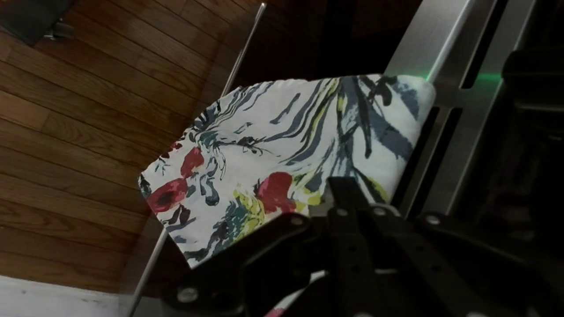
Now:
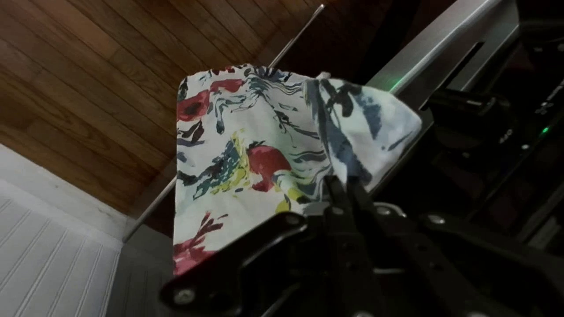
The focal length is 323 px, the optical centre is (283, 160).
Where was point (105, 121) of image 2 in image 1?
[58, 200]
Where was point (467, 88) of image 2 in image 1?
[520, 45]
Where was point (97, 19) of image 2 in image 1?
[12, 88]
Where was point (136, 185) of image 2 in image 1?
[117, 257]
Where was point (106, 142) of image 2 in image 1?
[68, 222]
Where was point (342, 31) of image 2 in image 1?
[287, 27]
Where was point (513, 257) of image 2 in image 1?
on the gripper
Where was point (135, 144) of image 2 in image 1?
[102, 213]
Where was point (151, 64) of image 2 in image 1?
[92, 121]
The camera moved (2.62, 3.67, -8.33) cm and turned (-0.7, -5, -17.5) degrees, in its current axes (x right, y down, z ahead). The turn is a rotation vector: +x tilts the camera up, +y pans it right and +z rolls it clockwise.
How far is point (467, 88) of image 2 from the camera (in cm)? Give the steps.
Match in image 1: (520, 45)
Lens distortion: small
With the camera's turn undone = (520, 45) rotated by (0.7, 5, 17.5) degrees = (594, 119)
Disparity in x = 594 - 467 = 127 px
Pixels from centre = 594 - 283 = 311 px
Depth = (focal length * move right - pixels from centre * move ahead) / disparity = (323 * 2.62 - 311 * (-8.33)) / 127 = (846.26 - (-2590.63)) / 127 = 3436.89 / 127 = 27.1 cm
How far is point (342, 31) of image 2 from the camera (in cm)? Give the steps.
Match in image 1: (287, 27)
Lens distortion: small
With the camera's turn undone = (287, 27) rotated by (0.7, 5, 17.5) degrees = (356, 33)
Disparity in x = 356 - 342 = 14 px
Pixels from centre = 356 - 283 = 73 px
Depth = (focal length * move right - pixels from centre * move ahead) / disparity = (323 * 2.62 - 73 * (-8.33)) / 14 = (846.26 - (-608.09)) / 14 = 1454.35 / 14 = 103.9 cm
